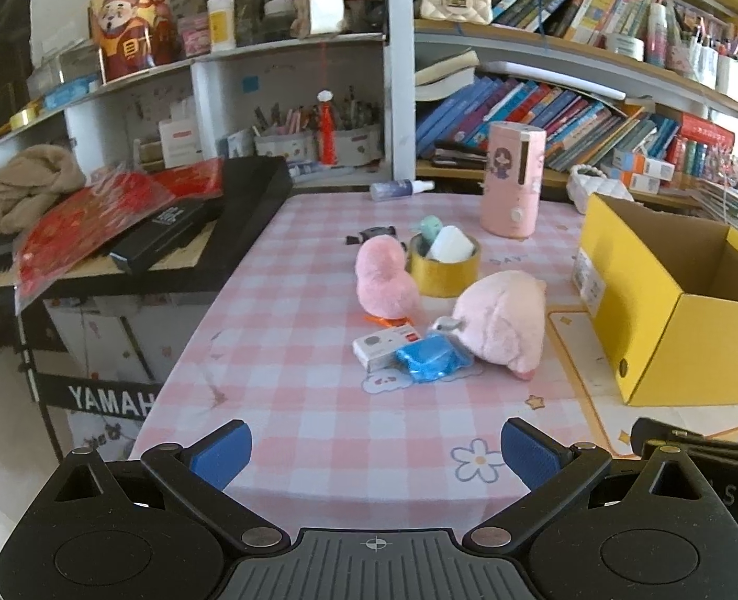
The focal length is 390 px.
[INFO] depth separation the yellow box near (691,308) to the pink checked tablecloth near (293,344): 5.7 in
[INFO] the small pink plush near (384,279) distance from viewpoint: 13.7 in
[INFO] more distant: the small white box near (384,345) or the larger pink plush near (500,318): the small white box
[INFO] less depth (the blue packet near (432,357) vs the gold tape roll near (445,268)): the blue packet
[INFO] point (44,323) depth value: 49.3 in
[INFO] point (203,38) camera depth: 24.6 in
